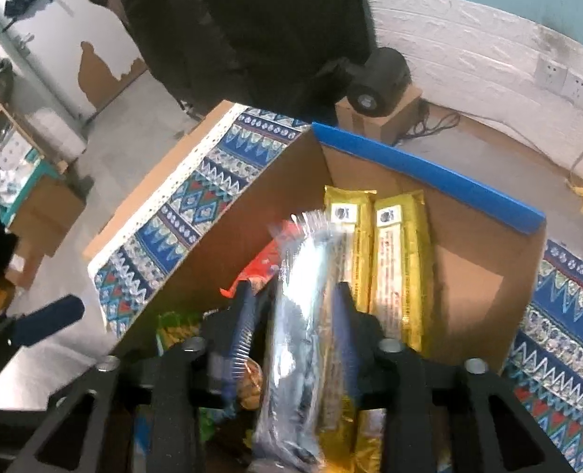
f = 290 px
**Question:** how far between the long silver packet @ (304, 337) and the box @ (469, 271)
Roughly is fine.
**Answer:** about 9 inches

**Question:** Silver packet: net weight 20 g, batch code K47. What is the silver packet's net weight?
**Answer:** The silver packet's net weight is 20 g.

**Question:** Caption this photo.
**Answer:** A robot gripper reaches into a cardboard box of shiny snack packets on a patterned cloth.

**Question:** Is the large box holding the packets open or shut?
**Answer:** Open at the top

**Question:** the depth at the long silver packet @ (304, 337)? Roughly is fine.
**Answer:** about 4 inches

**Question:** Based on this photo, what's the distance between pixel (182, 156) and the gold packets @ (401, 262)? Roughly is fine.
**Answer:** about 16 inches

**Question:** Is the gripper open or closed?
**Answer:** The gripper is open.

